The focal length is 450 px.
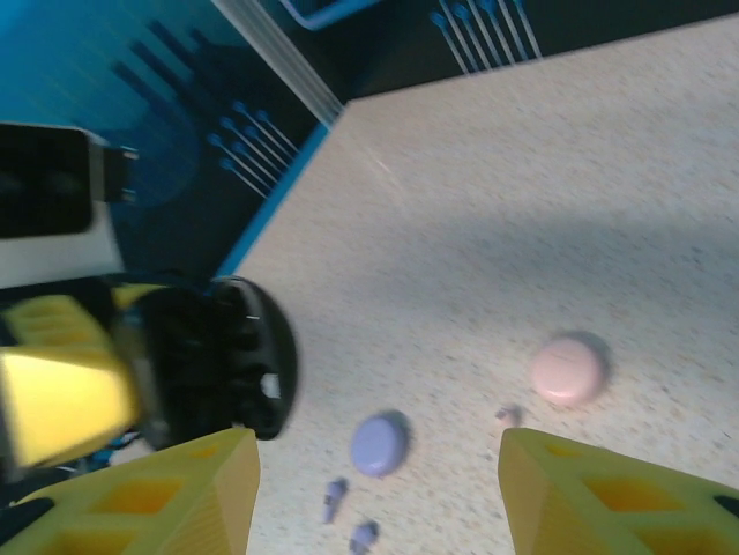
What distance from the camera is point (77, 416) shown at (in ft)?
0.397

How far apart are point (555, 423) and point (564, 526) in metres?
0.272

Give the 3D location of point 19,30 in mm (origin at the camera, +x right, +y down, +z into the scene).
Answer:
(-452, -323, 577)

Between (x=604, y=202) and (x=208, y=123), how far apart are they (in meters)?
0.624

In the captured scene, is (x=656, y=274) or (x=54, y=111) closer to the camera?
(x=656, y=274)

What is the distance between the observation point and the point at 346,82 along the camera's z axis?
79.2 cm

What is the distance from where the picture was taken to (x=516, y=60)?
567 mm

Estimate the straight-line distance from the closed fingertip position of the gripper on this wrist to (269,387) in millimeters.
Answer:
41

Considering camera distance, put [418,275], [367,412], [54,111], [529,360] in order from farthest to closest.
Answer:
[54,111]
[418,275]
[367,412]
[529,360]

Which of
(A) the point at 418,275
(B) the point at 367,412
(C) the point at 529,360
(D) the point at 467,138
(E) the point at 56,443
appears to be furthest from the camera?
(D) the point at 467,138

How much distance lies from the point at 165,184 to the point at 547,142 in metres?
0.570

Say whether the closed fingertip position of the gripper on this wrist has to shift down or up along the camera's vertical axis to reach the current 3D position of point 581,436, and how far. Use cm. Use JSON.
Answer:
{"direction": "down", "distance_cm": 6.7}

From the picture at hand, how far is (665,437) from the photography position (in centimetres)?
26.7

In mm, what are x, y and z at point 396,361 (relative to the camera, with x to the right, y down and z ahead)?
(24, 74, 426)

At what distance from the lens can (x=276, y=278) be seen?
2.110 feet

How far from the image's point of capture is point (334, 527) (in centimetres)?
36.8

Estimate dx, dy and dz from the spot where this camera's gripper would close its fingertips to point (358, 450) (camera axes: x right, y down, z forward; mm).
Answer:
(-12, 104, 280)

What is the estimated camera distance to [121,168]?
0.188 metres

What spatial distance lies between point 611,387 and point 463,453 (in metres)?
0.114

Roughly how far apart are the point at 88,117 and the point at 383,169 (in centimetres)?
42.8

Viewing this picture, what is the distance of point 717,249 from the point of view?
306mm

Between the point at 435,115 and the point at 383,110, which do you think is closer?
the point at 435,115

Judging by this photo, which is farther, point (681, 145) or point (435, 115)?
point (435, 115)

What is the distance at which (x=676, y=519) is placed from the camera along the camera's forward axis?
57 millimetres

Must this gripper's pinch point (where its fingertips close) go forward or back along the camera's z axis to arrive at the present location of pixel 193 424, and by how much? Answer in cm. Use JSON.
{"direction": "forward", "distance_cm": 2.6}

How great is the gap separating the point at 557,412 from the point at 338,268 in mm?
320

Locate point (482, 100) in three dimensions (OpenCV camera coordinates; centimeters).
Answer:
(14.1, -23.2, 57.4)
